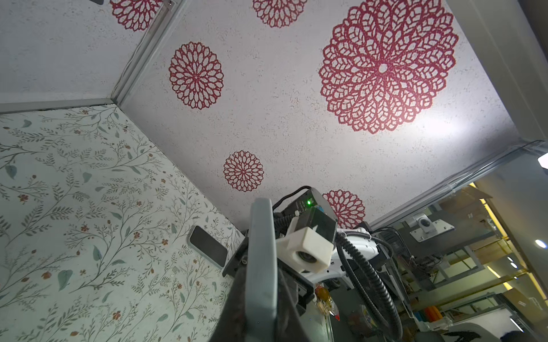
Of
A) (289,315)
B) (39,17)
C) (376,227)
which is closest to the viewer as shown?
(289,315)

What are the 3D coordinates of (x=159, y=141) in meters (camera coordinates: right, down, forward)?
(-0.408, -0.111, 0.806)

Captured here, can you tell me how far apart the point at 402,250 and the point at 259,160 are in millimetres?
604

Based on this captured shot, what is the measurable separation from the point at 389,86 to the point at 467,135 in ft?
0.998

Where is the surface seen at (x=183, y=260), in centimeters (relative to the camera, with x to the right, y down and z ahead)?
(-21.1, 24.2, 54.7)

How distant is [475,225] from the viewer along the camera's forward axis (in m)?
0.596

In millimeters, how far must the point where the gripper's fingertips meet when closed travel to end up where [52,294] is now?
448

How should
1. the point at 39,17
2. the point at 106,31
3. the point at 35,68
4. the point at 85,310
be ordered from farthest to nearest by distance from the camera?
the point at 106,31, the point at 35,68, the point at 39,17, the point at 85,310

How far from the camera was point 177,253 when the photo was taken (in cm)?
54.6

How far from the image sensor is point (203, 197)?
30.08 inches

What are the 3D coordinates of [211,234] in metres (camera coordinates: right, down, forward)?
(-0.163, 0.217, 0.682)

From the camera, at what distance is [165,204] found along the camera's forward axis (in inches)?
24.06

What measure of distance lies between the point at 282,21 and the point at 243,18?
0.124 meters

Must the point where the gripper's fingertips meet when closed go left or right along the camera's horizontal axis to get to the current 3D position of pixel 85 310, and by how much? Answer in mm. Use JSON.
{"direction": "left", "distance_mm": 310}

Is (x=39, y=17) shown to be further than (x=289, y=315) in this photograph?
Yes

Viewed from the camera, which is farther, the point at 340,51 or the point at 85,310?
the point at 340,51

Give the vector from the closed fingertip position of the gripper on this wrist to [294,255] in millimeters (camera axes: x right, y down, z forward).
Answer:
(36, 26, 88)

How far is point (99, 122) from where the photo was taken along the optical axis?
1.996 feet

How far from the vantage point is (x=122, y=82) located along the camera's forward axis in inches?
28.14

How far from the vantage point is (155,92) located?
0.737 m

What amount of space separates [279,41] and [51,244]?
2.426 feet

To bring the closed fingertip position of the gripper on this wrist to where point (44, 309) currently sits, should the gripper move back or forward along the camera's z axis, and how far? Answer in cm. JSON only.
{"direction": "forward", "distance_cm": 21.9}

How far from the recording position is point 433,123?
632 millimetres

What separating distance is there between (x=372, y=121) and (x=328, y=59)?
0.808ft

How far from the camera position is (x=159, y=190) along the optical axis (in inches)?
24.74

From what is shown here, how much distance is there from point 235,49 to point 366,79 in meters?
0.437
